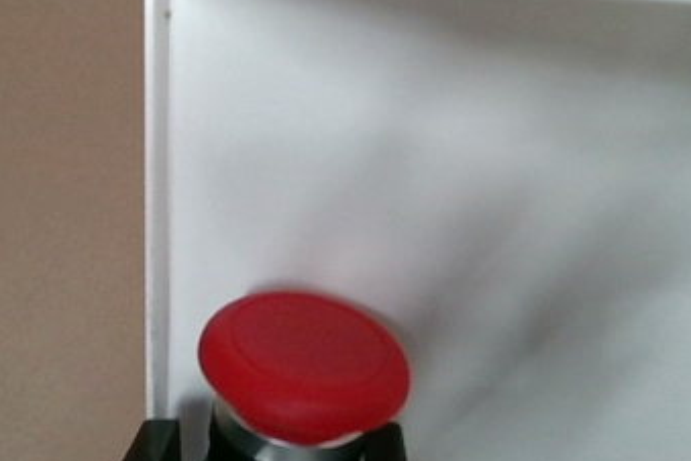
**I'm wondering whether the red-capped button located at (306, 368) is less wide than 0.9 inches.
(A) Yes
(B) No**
(B)

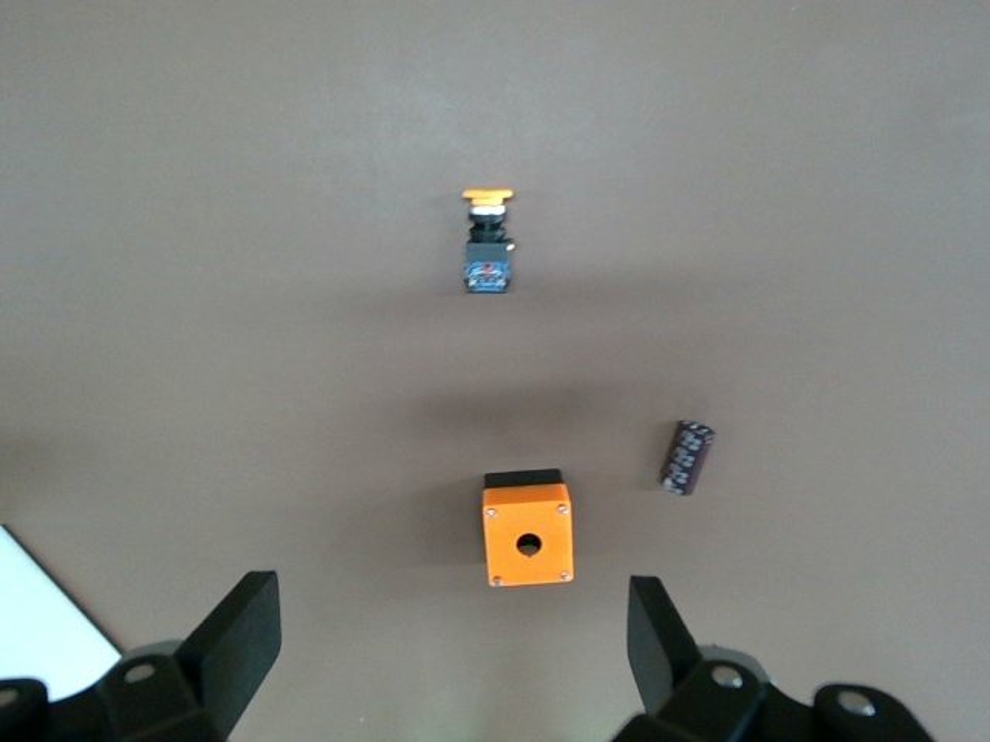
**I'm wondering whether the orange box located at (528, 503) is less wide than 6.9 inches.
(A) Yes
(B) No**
(A)

